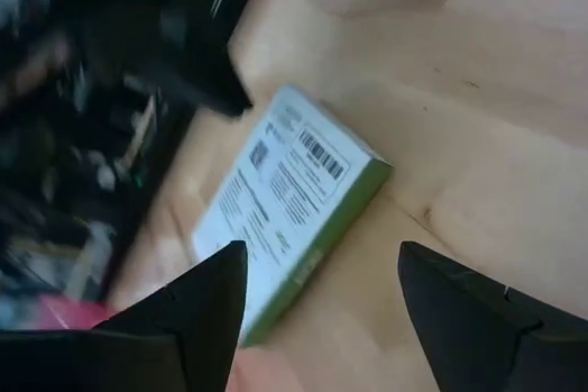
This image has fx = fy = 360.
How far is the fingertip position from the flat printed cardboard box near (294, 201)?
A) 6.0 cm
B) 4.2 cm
A

